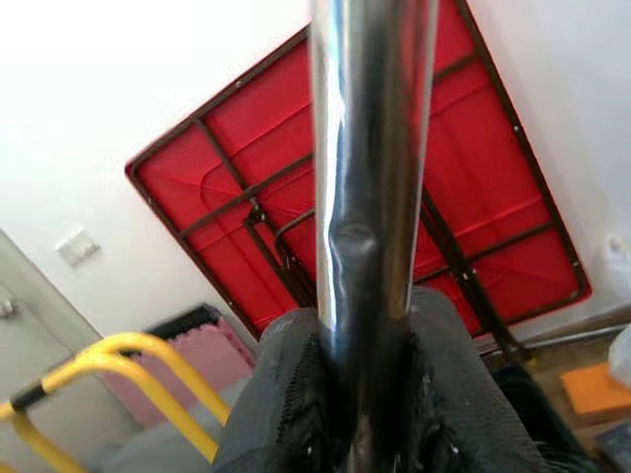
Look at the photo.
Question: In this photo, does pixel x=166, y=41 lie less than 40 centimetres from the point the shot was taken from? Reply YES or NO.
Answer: NO

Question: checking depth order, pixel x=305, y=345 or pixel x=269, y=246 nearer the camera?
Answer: Pixel x=305, y=345

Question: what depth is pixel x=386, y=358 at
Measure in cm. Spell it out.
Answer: Seven centimetres

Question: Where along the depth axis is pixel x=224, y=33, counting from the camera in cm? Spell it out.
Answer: Eighty-seven centimetres

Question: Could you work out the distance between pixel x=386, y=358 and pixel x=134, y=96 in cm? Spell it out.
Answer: One hundred seven centimetres

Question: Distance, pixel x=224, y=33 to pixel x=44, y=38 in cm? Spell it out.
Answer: Forty-seven centimetres

